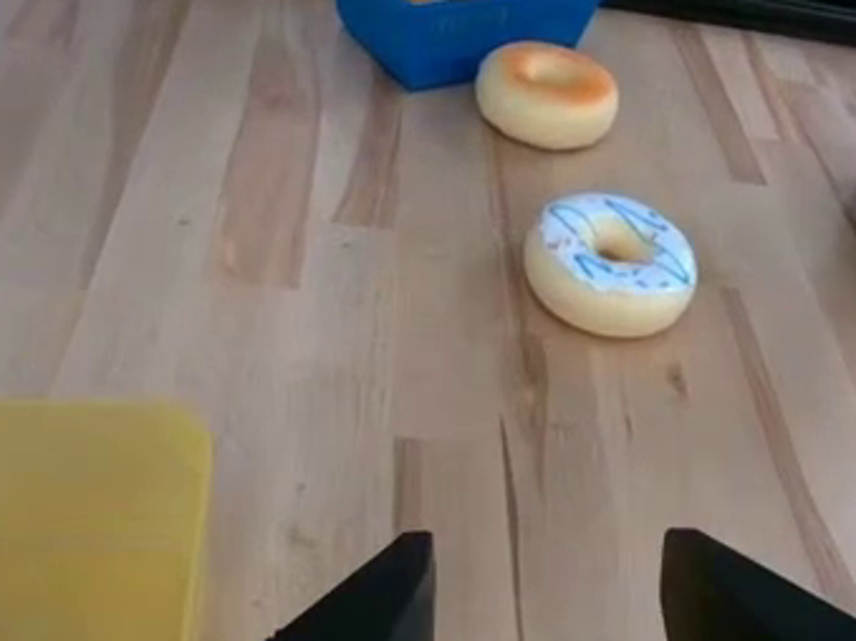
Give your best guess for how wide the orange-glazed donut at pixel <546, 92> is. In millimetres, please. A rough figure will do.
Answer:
Close to 82mm.
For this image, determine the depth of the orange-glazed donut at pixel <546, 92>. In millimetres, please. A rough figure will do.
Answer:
The camera is 456mm from the orange-glazed donut at pixel <546, 92>.
